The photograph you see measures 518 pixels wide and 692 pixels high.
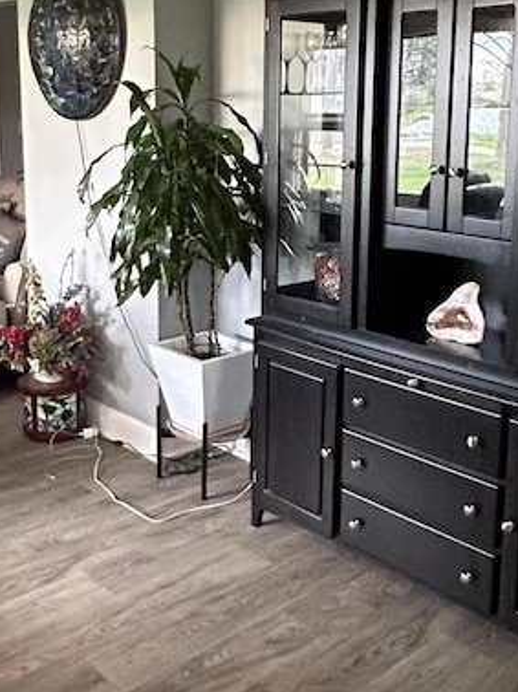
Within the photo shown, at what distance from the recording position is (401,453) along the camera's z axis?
2776mm

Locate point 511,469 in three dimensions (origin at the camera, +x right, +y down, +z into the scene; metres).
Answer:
(0.68, 0.32, 2.50)

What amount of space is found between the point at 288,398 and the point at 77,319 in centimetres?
129

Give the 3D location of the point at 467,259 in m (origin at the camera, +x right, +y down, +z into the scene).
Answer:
(0.62, -0.26, 2.68)

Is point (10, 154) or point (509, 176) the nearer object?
point (509, 176)

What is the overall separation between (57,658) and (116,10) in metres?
2.42

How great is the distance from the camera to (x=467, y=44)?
95.9 inches

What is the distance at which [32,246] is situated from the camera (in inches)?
174

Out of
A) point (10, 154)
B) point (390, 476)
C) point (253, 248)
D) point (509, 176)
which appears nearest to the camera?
point (509, 176)

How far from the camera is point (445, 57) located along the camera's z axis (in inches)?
97.8

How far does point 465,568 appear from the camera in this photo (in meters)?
2.67

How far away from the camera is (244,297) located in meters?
3.70

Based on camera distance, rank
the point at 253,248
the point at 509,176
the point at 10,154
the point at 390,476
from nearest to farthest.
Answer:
the point at 509,176 → the point at 390,476 → the point at 253,248 → the point at 10,154

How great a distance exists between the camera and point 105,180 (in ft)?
12.4

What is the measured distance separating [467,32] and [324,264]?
0.92 meters

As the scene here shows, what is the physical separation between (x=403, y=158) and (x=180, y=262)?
0.93 metres

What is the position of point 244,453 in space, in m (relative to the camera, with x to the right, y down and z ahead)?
(-0.06, 0.44, 3.84)

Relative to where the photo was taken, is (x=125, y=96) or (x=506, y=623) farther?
(x=125, y=96)

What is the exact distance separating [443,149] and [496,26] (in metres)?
0.36

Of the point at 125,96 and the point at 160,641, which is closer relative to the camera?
the point at 160,641

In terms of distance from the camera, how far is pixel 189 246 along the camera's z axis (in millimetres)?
3235

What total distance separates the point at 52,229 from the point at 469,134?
2.34 metres

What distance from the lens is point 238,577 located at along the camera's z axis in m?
2.98
